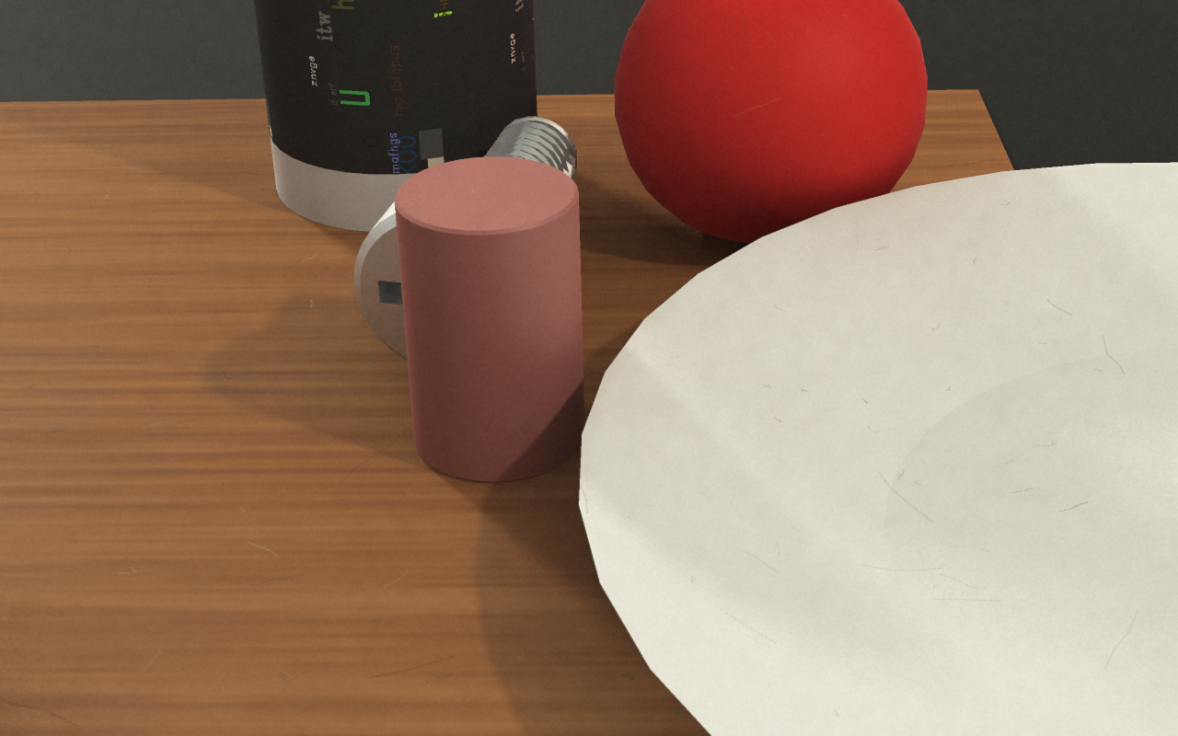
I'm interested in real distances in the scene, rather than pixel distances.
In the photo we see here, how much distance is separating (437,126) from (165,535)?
5.30 inches

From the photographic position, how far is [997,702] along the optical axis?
27.6 cm

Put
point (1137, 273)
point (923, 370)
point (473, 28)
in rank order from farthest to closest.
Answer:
point (473, 28) → point (1137, 273) → point (923, 370)

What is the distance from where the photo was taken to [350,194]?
429mm

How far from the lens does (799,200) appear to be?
39.2cm

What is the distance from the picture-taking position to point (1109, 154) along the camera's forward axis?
46.7 centimetres

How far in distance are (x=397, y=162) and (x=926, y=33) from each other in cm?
19.9

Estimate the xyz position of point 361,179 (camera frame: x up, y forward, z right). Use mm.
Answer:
(44, 426, -53)

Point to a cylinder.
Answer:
[492,316]

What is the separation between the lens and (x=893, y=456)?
33.4 cm

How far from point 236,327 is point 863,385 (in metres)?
0.14

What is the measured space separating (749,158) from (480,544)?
113mm

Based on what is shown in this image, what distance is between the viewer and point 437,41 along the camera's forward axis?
41.1 centimetres

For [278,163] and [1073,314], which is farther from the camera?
[278,163]

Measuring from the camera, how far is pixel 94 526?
329 mm

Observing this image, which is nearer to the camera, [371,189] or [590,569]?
[590,569]

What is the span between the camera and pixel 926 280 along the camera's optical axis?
1.231ft

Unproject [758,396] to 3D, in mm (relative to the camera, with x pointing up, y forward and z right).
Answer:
(-5, 337, 31)
